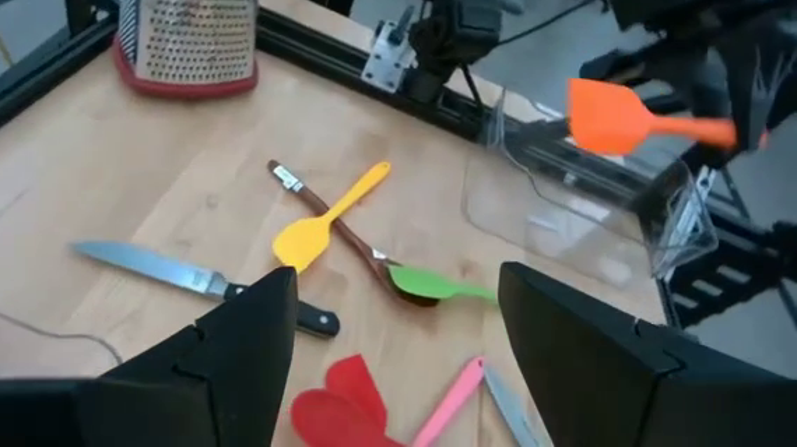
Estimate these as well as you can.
(1) How far do I shift left or right to line up with the black-handled steel knife, in cm? Answer in a sentence.
Solution: Centering the tool tip on the black-handled steel knife calls for a sideways translation of 20.0 centimetres left.
(2) Looking at the image, how far left or right of the fingertips is the green plastic spoon at (420, 281), in cm? Answer in a sentence.
Solution: The side-to-side move that centers the gripper on the green plastic spoon at (420, 281) is 5.1 centimetres right.
(3) How far apart sideways are the gripper tips and the yellow plastic spatula at (301, 242), and in what direction, in cm? Answer in a sentence.
Solution: The side-to-side move that centers the gripper on the yellow plastic spatula at (301, 242) is 5.8 centimetres left.
(4) For alignment with the orange spatula at (611, 119), is a left correction of the hand required?
Solution: No
(5) Could you estimate how far the brown spoon at (375, 259) is from the fingertips of the gripper, in cm? Answer in a sentence.
Solution: Right now, the brown spoon at (375, 259) is 33.5 centimetres from the gripper tips.
(6) In the end effector frame, what up/down move lines me up with the green plastic spoon at (420, 281), in cm? Answer in a sentence.
Solution: The gripper's vertical error to the green plastic spoon at (420, 281), expressed in its own frame, is 16.2 centimetres down.
